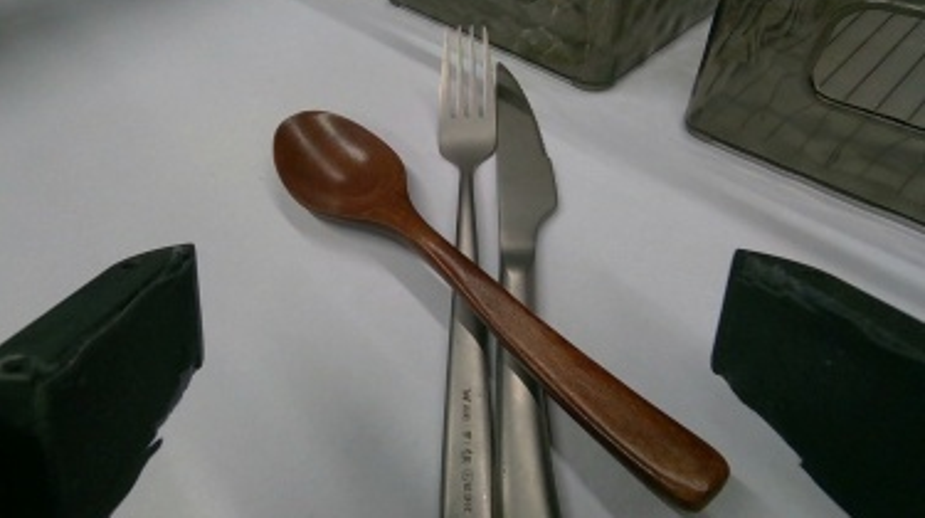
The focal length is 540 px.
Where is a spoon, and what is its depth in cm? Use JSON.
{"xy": [341, 168], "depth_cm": 19.0}
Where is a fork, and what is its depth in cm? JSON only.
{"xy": [464, 85], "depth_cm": 24.2}
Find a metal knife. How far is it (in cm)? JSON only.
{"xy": [526, 193], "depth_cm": 19.0}
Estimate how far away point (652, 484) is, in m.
0.112
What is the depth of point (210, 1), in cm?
34.4
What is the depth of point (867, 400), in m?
0.064
